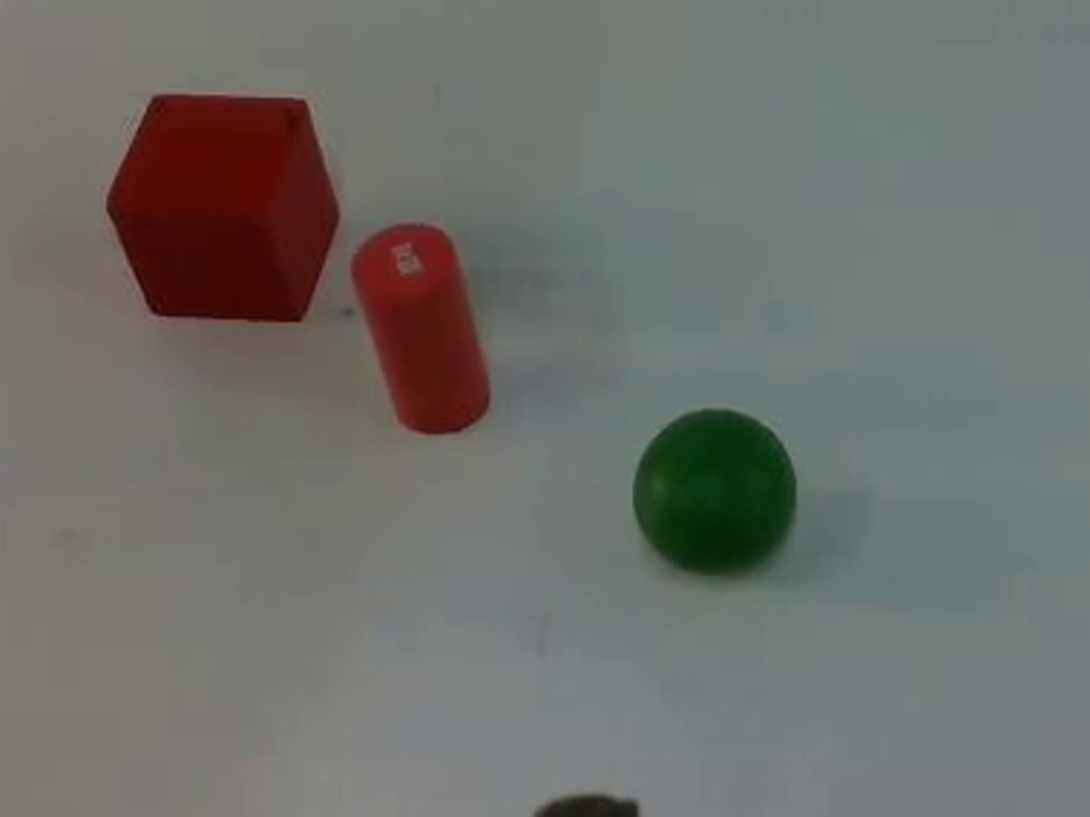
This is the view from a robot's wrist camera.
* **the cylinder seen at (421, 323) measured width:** 3 centimetres.
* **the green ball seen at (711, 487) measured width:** 4 centimetres.
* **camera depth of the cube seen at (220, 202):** 51 centimetres.
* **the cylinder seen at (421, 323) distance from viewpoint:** 48 centimetres.
